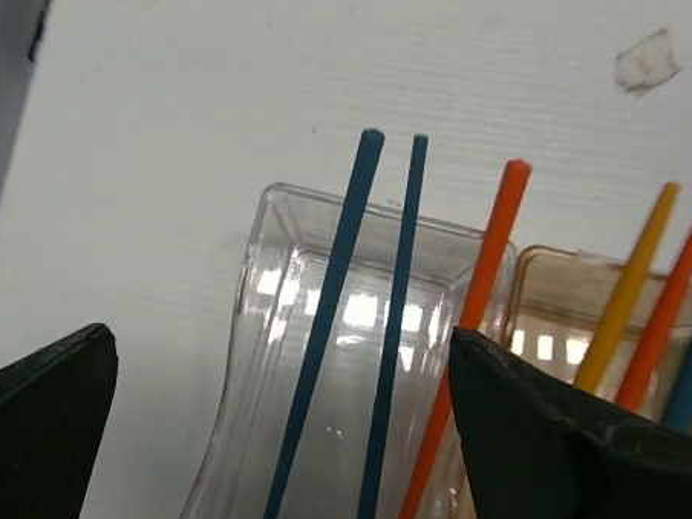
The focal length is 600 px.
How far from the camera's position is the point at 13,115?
0.998 feet

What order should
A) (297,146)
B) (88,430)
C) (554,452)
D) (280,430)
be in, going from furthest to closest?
1. (297,146)
2. (280,430)
3. (88,430)
4. (554,452)

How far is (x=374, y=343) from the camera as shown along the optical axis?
0.244 meters

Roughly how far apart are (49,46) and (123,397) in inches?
6.44

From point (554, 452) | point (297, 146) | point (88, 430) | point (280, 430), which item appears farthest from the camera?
point (297, 146)

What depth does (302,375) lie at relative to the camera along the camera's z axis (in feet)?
0.793

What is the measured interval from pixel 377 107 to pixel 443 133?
0.099ft

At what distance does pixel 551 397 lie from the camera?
0.098m

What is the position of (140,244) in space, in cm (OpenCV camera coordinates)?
(-8.8, -0.7, 25.2)

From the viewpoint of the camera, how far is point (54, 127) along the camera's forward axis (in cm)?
26.1

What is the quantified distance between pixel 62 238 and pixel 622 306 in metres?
0.217

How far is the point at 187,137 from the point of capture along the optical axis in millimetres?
260

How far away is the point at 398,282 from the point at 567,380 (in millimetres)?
76

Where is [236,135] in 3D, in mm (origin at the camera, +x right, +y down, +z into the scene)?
(-48, -54, 260)

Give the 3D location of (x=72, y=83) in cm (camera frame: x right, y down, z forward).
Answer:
(-12.4, -8.0, 26.5)

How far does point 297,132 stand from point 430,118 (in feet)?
0.188

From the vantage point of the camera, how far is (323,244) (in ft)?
0.823

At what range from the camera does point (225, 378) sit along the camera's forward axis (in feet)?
0.791

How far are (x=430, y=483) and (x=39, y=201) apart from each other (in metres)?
0.200

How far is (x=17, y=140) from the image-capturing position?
10.25 inches

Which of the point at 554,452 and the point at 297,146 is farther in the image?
the point at 297,146

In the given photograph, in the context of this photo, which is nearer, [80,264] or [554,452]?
[554,452]
